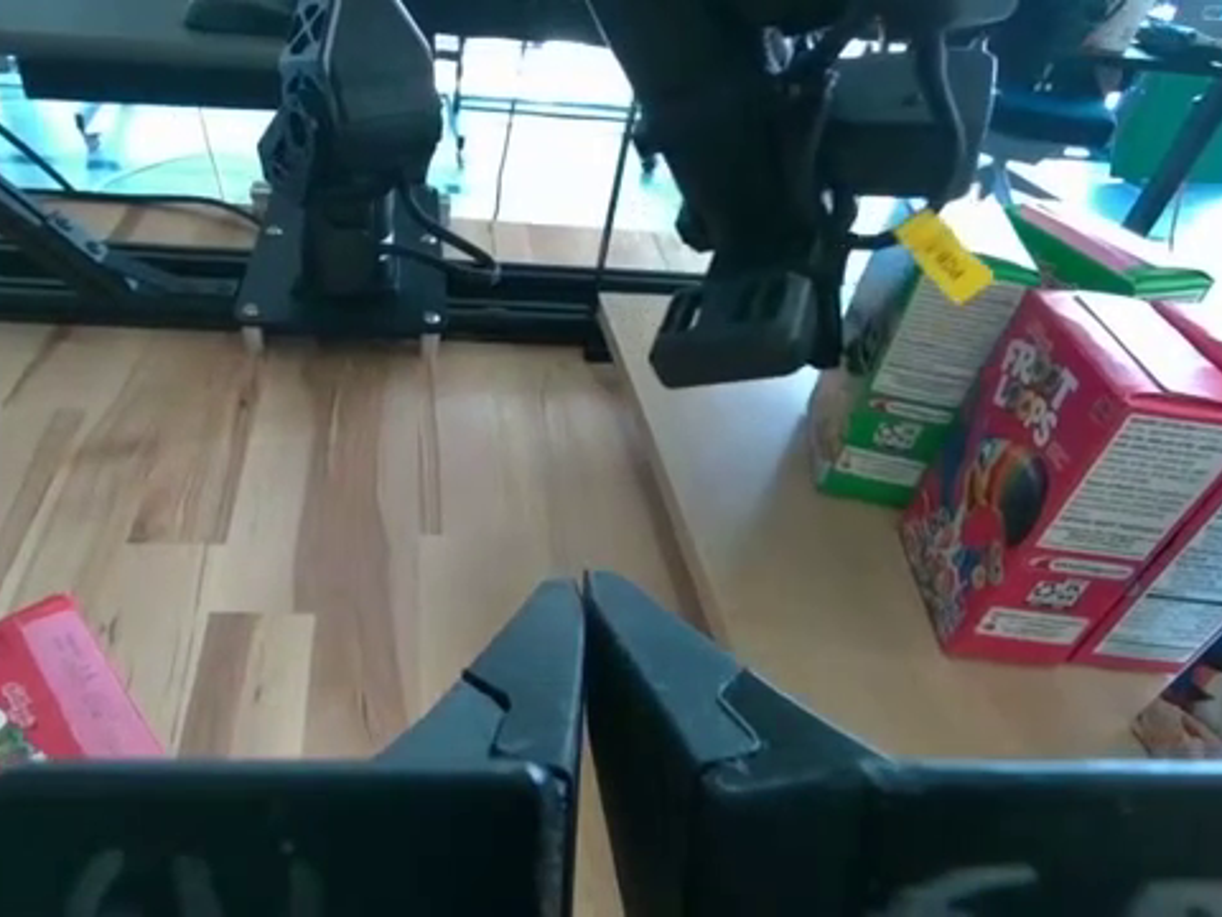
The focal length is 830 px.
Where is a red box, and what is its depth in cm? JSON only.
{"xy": [1111, 424], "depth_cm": 24.3}
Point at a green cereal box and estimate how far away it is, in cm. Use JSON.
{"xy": [1093, 255], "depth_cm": 31.6}
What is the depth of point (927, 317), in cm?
30.9
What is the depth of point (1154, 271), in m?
0.305
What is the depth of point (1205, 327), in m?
0.273
